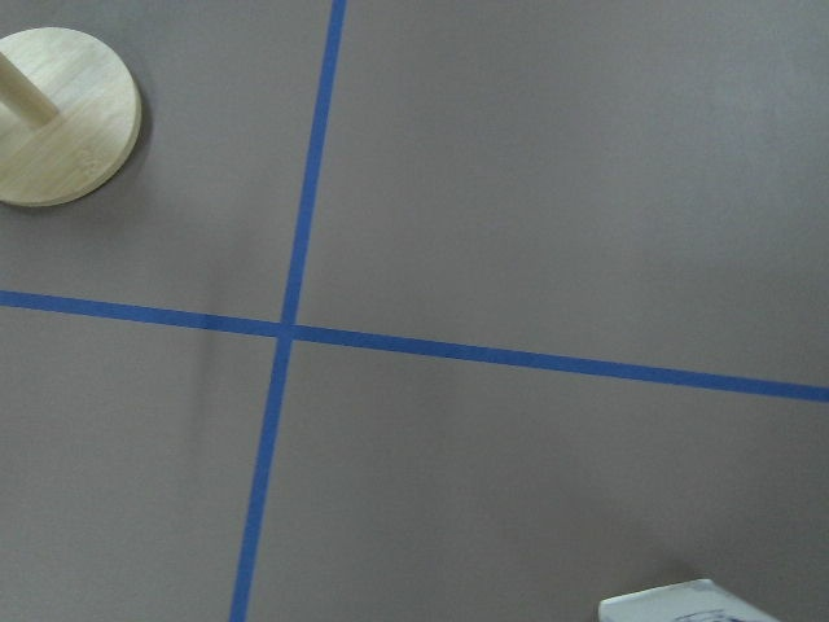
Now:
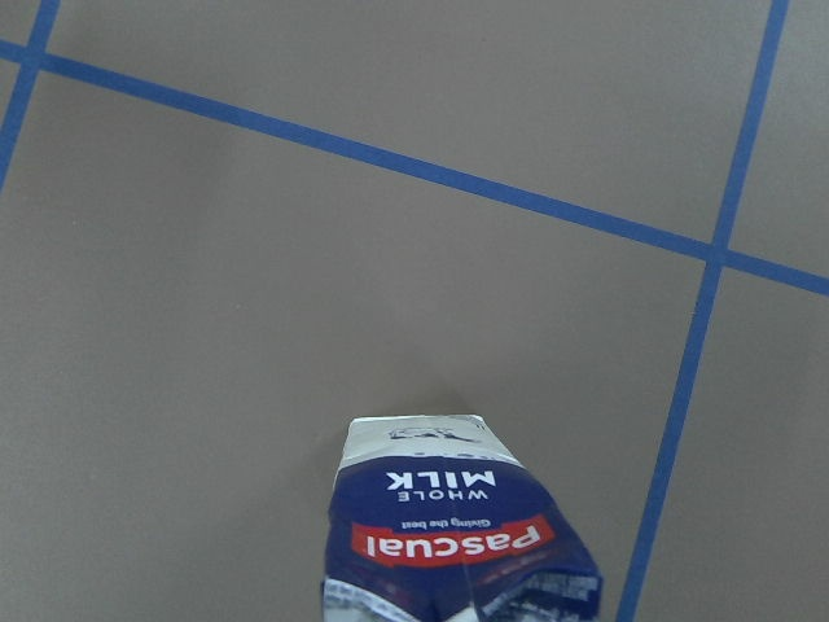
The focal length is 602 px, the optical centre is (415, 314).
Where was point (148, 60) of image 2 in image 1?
[380, 317]
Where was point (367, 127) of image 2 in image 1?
[565, 343]
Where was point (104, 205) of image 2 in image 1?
[362, 445]
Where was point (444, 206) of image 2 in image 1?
[640, 399]
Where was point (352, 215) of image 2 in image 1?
[567, 419]
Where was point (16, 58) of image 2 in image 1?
[272, 333]
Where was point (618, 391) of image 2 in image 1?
[816, 535]
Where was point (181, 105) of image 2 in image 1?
[413, 350]
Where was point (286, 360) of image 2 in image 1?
[536, 556]
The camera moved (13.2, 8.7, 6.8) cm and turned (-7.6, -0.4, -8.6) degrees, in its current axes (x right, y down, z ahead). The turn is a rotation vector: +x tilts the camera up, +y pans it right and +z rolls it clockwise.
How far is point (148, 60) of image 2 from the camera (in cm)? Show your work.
In image 1: (380, 317)
Lens distortion: small
With the camera's turn undone = (380, 317) rotated by (7.6, 0.4, 8.6) degrees = (390, 232)
Shift in x = 390 - 148 = 242 px
Pixels from centre = 390 - 415 = -25 px
Depth = (focal length * move right - pixels from centre * move ahead) / shift = (602 * 13.2 - (-25) * 6.8) / 242 = (7946.4 - (-170)) / 242 = 8116.4 / 242 = 33.5 cm
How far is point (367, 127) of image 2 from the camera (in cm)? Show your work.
In image 1: (565, 343)
Lens distortion: small
With the camera's turn undone = (565, 343) rotated by (7.6, 0.4, 8.6) degrees = (569, 286)
Shift in x = 569 - 367 = 202 px
Pixels from centre = 569 - 415 = 154 px
Depth = (focal length * move right - pixels from centre * move ahead) / shift = (602 * 13.2 - 154 * 6.8) / 202 = (7946.4 - 1047.2) / 202 = 6899.2 / 202 = 34.2 cm
